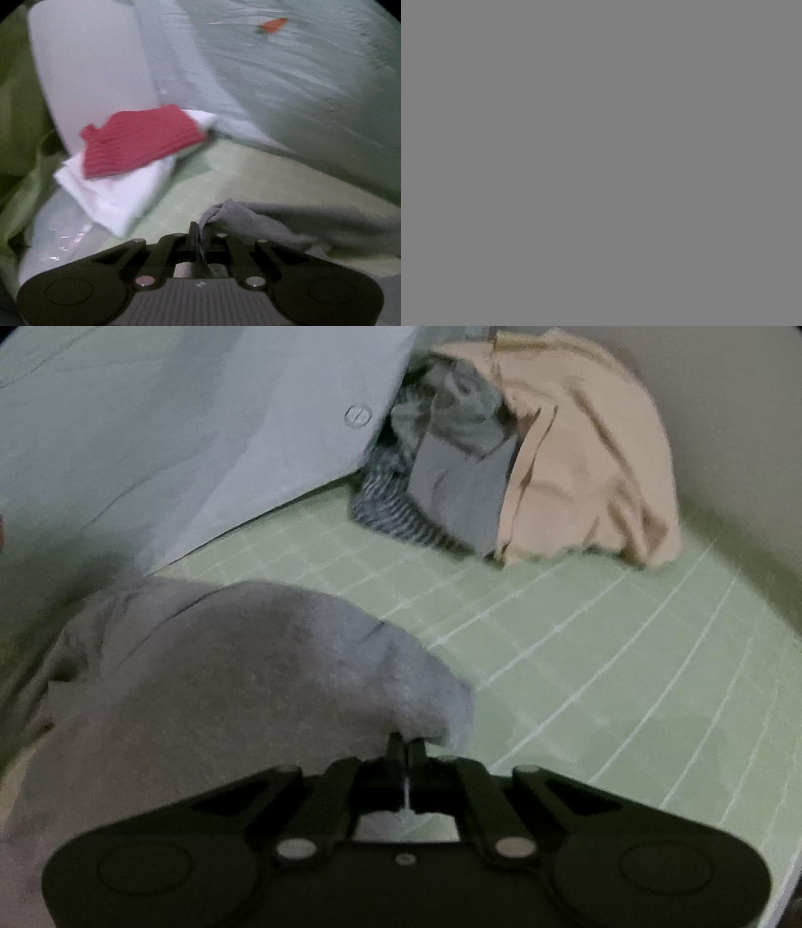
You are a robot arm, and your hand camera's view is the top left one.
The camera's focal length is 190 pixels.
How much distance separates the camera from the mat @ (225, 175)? Looks like 375 millimetres.
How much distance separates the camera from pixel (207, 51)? Looks like 351 millimetres.
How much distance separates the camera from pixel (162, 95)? Looks like 572 millimetres.
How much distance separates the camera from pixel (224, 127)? Looks like 482 millimetres.
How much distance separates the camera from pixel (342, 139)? Looks like 279 millimetres.
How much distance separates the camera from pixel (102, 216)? Looks like 283 millimetres.
